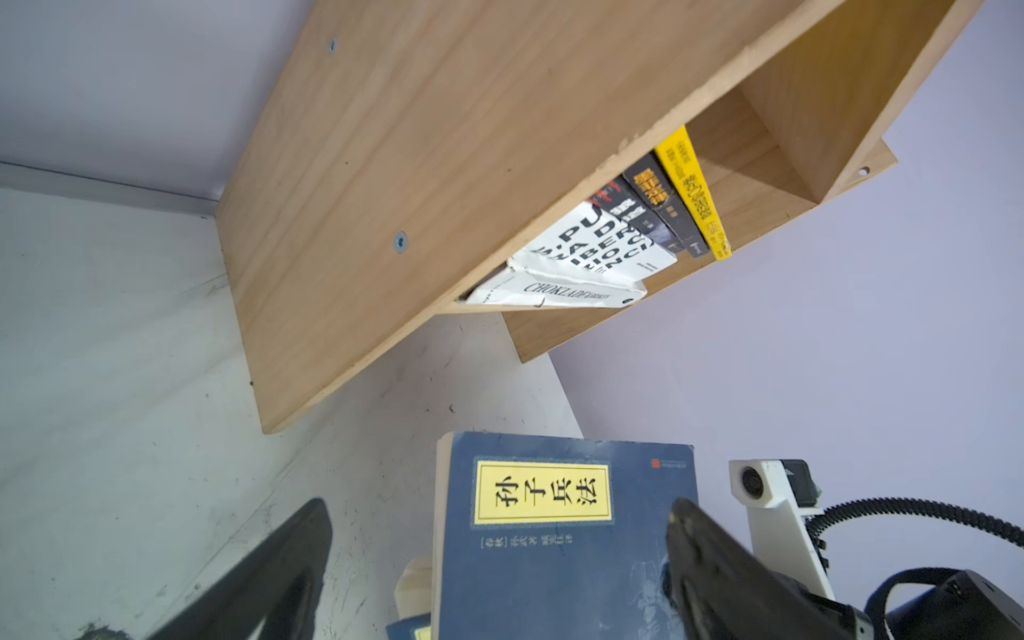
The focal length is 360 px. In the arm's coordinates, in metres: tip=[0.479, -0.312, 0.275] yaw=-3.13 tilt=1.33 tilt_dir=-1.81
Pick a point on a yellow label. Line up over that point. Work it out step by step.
Yellow label: at (574, 485)
Where the gripper would land: (207, 618)
Gap right in the image ≈ 0.054 m
Gap up in the image ≈ 0.025 m
Image right, in the arm's axes = (cos(yaw), sin(yaw)) = (cos(-3.13), sin(-3.13)) = (-1.000, -0.012)
Image up, in the arm's axes = (-sin(yaw), cos(yaw)) = (0.012, -1.000)
Move = gap right × image right + gap up × image up = 0.054 × (-1.000, -0.012) + 0.025 × (0.012, -1.000) = (-0.054, -0.026) m
New position = tip + move = (0.479, -0.312) + (-0.054, -0.026) = (0.425, -0.338) m
Distance to move = √((-0.054)² + (-0.026)²) = 0.060 m
Lined up before moving (within 0.02 m)? 0.060 ≥ 0.02, so no
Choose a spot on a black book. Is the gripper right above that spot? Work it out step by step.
Black book: at (645, 176)
Where the gripper would land: (207, 618)
Gap right in the image ≈ 0.022 m
Gap up in the image ≈ 0.117 m
Image right, in the arm's axes = (cos(yaw), sin(yaw)) = (cos(-3.13), sin(-3.13)) = (-1.000, -0.012)
Image up, in the arm's axes = (-sin(yaw), cos(yaw)) = (0.012, -1.000)
Move = gap right × image right + gap up × image up = 0.022 × (-1.000, -0.012) + 0.117 × (0.012, -1.000) = (-0.021, -0.117) m
New position = tip + move = (0.479, -0.312) + (-0.021, -0.117) = (0.458, -0.429) m
Distance to move = √((-0.021)² + (-0.117)²) = 0.119 m
Lined up (within 0.02 m)? 0.119 ≥ 0.02, so no
